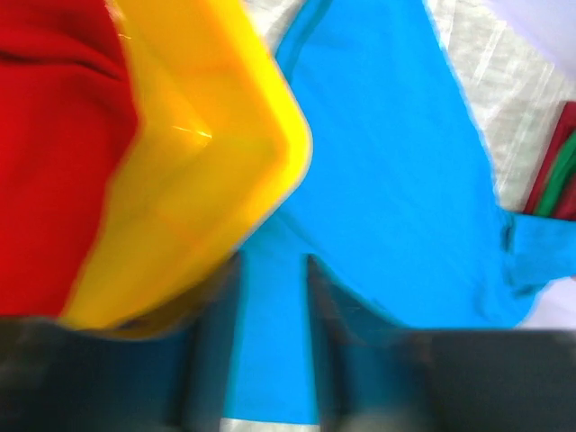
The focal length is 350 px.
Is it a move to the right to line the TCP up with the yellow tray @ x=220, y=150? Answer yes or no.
no

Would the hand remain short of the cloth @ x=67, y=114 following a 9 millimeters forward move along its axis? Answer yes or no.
yes

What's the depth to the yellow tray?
around 171 millimeters

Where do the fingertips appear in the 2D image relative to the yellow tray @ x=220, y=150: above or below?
below

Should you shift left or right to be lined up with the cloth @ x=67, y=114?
left

